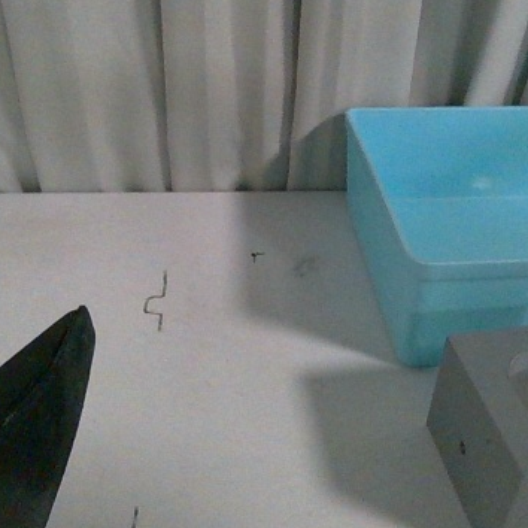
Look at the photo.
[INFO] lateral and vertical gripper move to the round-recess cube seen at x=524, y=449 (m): right by 0.112, down by 0.177
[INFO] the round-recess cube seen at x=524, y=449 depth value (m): 0.280
